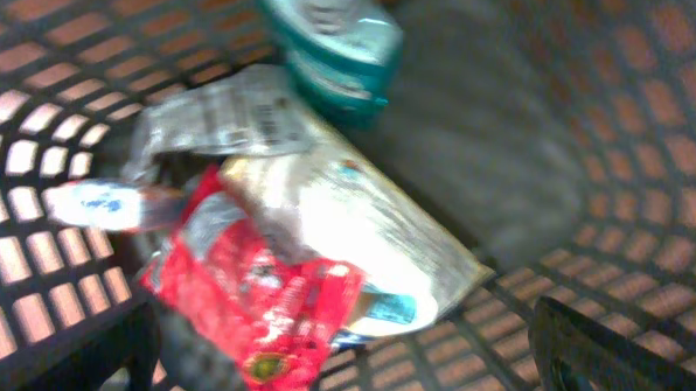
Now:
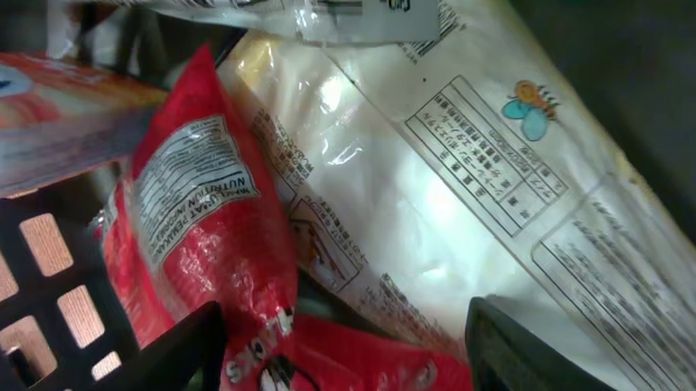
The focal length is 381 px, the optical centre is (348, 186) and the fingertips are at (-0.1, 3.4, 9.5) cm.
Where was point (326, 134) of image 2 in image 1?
[273, 190]
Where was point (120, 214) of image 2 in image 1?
[176, 244]
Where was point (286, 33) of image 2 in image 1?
[252, 154]
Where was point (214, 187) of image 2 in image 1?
[230, 217]
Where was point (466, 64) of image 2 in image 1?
[323, 156]
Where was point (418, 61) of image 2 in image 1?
[305, 157]
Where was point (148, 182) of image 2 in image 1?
[195, 222]
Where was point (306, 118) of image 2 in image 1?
[264, 185]
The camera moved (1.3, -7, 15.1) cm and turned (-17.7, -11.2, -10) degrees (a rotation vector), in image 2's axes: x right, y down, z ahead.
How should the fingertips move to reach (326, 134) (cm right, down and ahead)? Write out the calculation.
In image 1: (273, 190)
Lens distortion: small
Without the rotation = (273, 190) rotated by (17.7, 11.2, 10) degrees = (358, 63)
Parallax in y = 63 − 134 = -71 px
Pixels from centre = 63 − 186 = -123 px
Depth = (focal length × move down − pixels from centre × move ahead) / parallax = (381 × (-7) − (-123) × 15.1) / (-71) = (-2667 − (-1857.3)) / (-71) = -809.7 / (-71) = 11.4 cm
Right of the camera = (x − centre x) × depth / focal length = (326 − 348) × 11.4 / 381 = -0.7 cm
Down from the camera = (y − centre y) × depth / focal length = (134 − 186) × 11.4 / 381 = -1.6 cm
Offset = (right, down, depth) − fingertips = (-0.7, -1.6, 11.4) − (-0.1, 3.4, 9.5) = (-0.6, -5.0, 1.9) cm
Between the fingers? no
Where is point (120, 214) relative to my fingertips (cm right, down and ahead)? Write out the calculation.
In image 1: (176, 244)
Lens distortion: small
Without the rotation = (176, 244) rotated by (17.7, 11.2, 10) degrees = (261, 103)
Parallax in x = 261 − 120 = 141 px
Pixels from centre = 261 − 348 = -87 px
Depth = (focal length × move right − pixels from centre × move ahead) / parallax = (381 × 1.3 − (-87) × 15.1) / 141 = (495.3 − (-1313.7)) / 141 = 1809 / 141 = 12.8 cm
Right of the camera = (x − centre x) × depth / focal length = (120 − 348) × 12.8 / 381 = -7.7 cm
Down from the camera = (y − centre y) × depth / focal length = (214 − 186) × 12.8 / 381 = 0.9 cm
Offset = (right, down, depth) − fingertips = (-7.7, 0.9, 12.8) − (-0.1, 3.4, 9.5) = (-7.6, -2.5, 3.3) cm
Between the fingers? no
